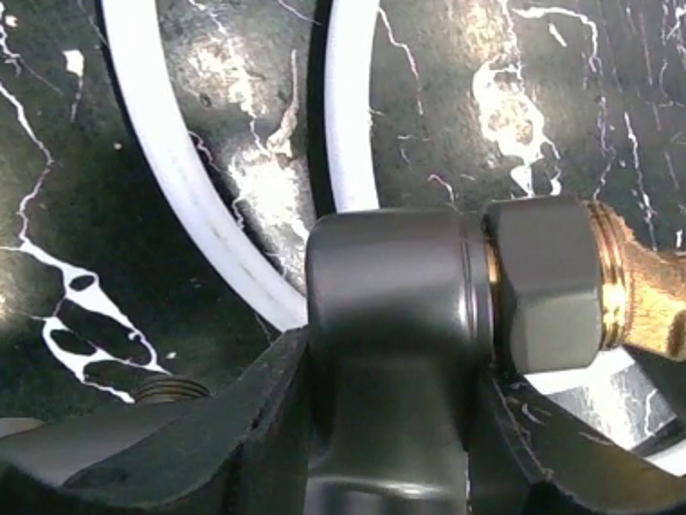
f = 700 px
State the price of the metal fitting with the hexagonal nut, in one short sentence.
I can't tell its price from the photo.

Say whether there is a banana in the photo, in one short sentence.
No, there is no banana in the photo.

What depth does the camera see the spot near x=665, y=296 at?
Roughly 0.109 metres.

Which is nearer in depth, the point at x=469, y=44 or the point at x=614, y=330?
The point at x=614, y=330.

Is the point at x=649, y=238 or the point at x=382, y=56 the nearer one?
The point at x=382, y=56.

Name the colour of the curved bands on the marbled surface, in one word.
White

